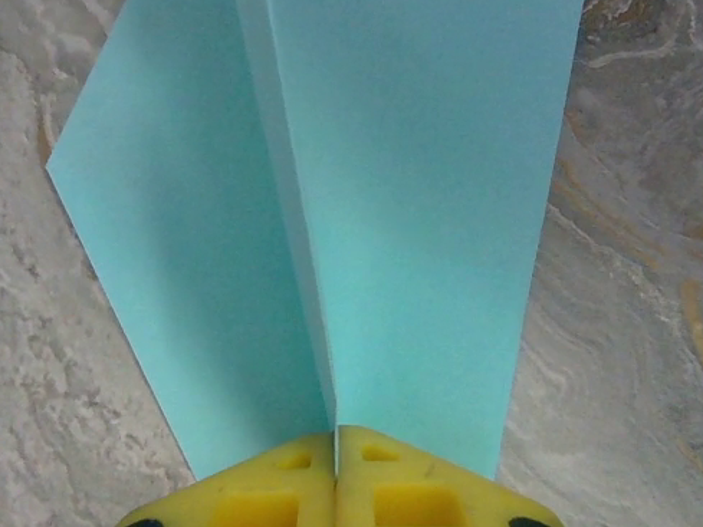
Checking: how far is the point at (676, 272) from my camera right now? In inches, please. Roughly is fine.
4 inches
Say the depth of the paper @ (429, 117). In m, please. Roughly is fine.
0.12 meters
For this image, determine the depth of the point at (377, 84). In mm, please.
118 millimeters
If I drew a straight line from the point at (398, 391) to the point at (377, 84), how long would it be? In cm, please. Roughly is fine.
6 centimeters
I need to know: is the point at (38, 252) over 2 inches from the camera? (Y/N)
Y
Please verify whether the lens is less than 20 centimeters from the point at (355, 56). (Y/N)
Y
